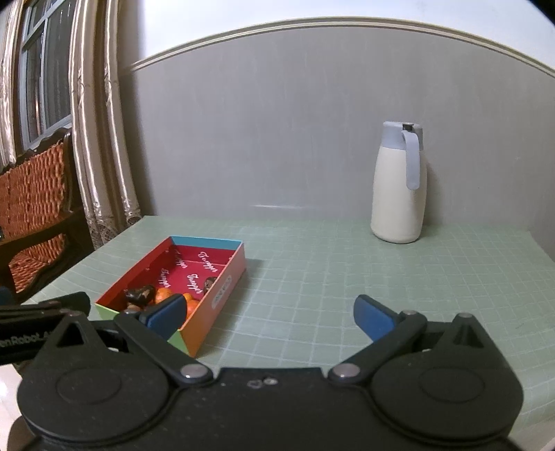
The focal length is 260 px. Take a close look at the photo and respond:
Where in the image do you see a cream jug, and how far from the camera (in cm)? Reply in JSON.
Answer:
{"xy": [399, 194], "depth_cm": 48.4}

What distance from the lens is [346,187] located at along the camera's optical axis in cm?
64.4

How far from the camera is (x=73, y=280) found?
46.2cm

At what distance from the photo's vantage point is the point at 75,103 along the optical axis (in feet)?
1.948

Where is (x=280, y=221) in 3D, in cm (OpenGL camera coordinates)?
(2.9, 3.9, -69.8)

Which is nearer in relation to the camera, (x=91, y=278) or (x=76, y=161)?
(x=91, y=278)

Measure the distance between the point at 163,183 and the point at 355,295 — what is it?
70.1 cm

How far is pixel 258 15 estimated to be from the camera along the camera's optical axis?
0.521 meters

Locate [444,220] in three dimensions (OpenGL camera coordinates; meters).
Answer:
(0.476, 0.043, -0.588)

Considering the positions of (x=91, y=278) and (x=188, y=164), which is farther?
(x=188, y=164)

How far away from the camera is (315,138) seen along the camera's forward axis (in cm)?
61.7

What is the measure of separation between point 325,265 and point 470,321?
41.7 centimetres

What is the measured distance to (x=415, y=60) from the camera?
0.452 metres

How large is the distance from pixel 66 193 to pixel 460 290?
1219 millimetres

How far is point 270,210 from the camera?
0.736m

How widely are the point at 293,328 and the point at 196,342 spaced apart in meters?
0.135

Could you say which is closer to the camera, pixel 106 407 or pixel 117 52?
pixel 106 407

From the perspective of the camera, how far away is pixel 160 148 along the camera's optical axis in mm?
760
